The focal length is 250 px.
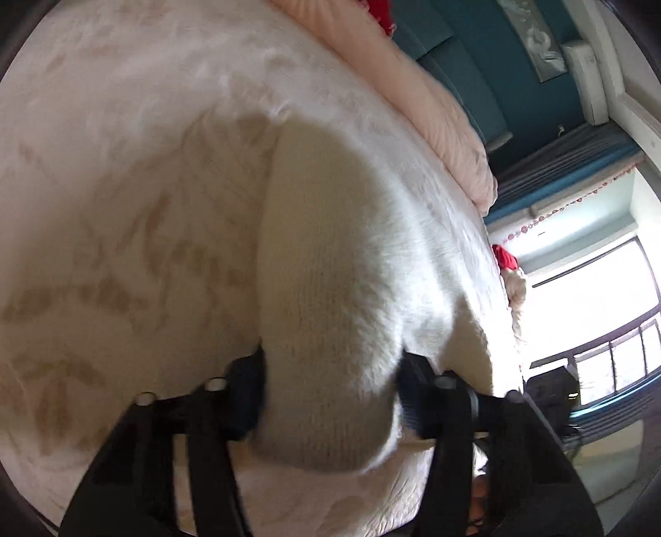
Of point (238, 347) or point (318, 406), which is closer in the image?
point (318, 406)

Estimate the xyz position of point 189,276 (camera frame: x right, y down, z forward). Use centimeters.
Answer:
(-6.9, 0.3, 11.3)

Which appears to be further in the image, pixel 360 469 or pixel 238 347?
pixel 238 347

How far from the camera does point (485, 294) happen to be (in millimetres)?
653

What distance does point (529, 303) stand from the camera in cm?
160.5

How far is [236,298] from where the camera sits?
0.421 ft

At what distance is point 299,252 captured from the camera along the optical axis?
126mm

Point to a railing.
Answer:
(613, 367)

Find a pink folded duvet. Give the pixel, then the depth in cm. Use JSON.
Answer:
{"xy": [434, 108], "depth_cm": 80.9}

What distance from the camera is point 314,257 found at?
0.122 meters

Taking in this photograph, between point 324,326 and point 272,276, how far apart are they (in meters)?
0.041

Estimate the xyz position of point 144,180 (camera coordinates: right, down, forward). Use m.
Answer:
(-0.101, -0.049, 0.106)

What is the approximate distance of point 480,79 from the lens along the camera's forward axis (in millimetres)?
1169

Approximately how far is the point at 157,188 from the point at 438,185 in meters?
0.745

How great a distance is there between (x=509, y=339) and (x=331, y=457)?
1.084 meters

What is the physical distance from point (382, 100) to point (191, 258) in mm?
792

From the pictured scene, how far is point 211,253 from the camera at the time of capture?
4.96 inches

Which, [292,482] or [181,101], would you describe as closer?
[292,482]

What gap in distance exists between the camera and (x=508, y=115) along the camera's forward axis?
4.412 ft

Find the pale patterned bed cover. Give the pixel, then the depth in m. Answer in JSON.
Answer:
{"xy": [123, 186], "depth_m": 0.095}

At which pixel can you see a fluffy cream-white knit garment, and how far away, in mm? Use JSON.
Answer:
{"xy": [326, 298], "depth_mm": 110}
